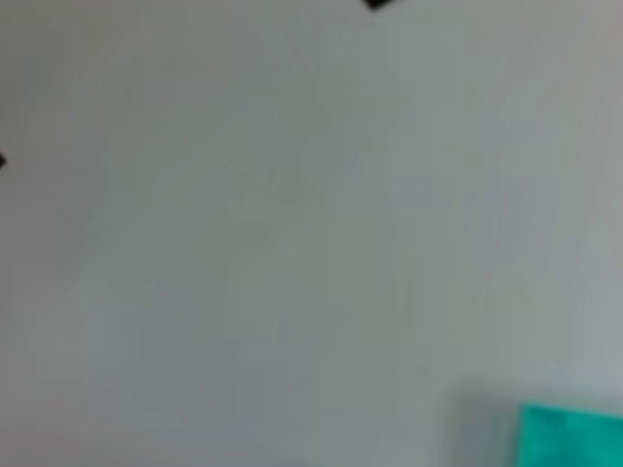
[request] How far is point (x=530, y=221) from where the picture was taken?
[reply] 198 mm.
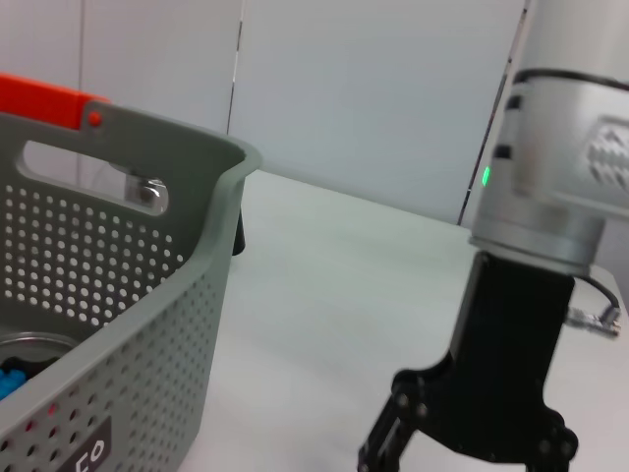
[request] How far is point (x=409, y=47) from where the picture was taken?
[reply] 834 mm.
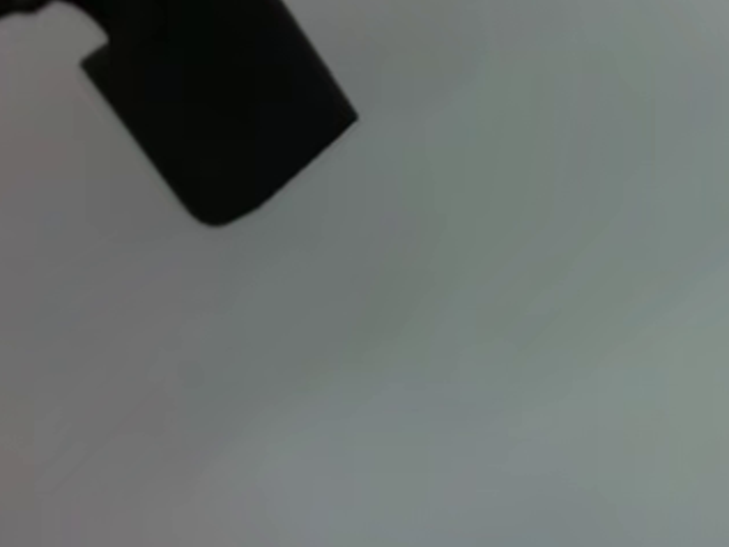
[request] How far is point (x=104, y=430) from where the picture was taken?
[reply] 225 mm.
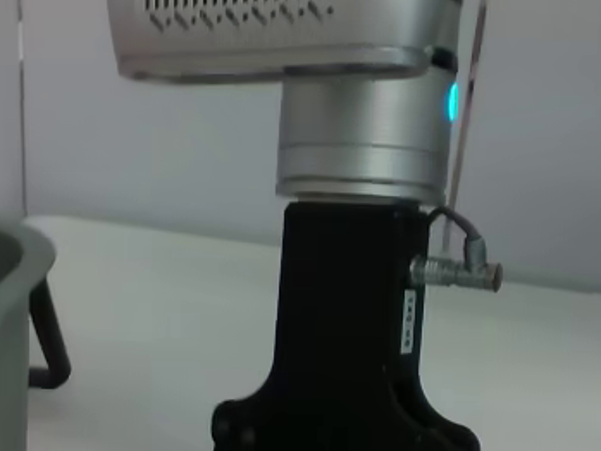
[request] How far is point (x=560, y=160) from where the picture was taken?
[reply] 868 mm.
